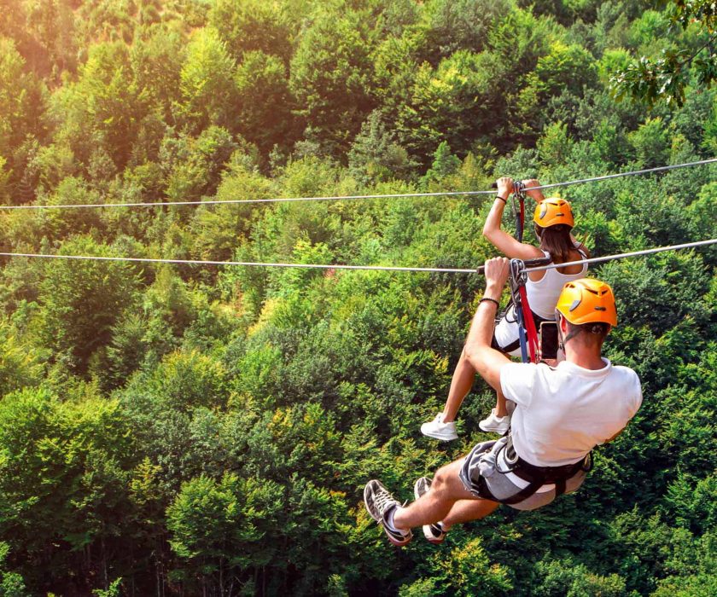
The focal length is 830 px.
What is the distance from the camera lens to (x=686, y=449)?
3111 cm

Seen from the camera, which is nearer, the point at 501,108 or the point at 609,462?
the point at 609,462

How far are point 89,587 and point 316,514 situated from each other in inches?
315

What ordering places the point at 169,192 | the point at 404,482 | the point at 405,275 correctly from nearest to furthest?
the point at 404,482 < the point at 405,275 < the point at 169,192

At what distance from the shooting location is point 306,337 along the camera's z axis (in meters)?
30.5

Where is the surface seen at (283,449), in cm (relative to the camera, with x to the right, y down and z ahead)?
(-244, 495, 2716)

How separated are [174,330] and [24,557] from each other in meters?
11.8

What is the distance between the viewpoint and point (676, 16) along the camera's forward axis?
8734 millimetres

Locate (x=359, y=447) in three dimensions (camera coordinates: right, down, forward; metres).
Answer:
(0.04, 4.95, 27.62)

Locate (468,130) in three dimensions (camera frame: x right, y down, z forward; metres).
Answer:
(6.25, -9.61, 47.38)

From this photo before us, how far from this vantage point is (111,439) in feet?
87.0

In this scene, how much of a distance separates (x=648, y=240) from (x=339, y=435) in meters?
17.2

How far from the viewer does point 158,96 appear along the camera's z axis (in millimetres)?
51281

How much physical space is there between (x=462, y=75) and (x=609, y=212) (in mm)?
14501

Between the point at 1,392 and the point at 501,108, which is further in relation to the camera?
the point at 501,108

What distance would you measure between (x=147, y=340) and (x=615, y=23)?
131ft

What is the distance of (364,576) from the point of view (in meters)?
28.2

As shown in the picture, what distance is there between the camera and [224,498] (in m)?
25.2

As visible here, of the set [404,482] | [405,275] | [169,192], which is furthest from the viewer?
[169,192]

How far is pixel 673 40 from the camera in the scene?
5362cm

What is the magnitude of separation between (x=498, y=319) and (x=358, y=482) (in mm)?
21280

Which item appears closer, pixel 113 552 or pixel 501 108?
pixel 113 552

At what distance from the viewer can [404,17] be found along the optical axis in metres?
51.3
